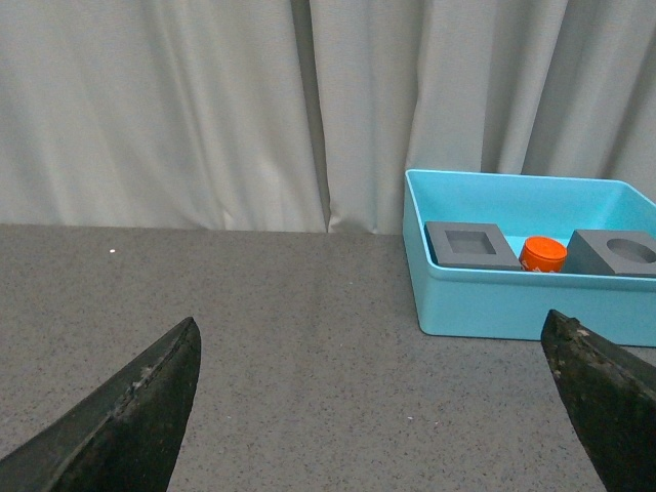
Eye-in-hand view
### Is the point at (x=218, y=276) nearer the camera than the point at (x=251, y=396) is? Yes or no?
No.

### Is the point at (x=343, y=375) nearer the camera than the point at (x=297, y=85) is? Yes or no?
Yes.

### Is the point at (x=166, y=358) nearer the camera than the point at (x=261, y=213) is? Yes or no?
Yes.

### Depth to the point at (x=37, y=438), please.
It's about 63 mm away.

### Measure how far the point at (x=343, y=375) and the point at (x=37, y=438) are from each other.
It comes to 373 mm.

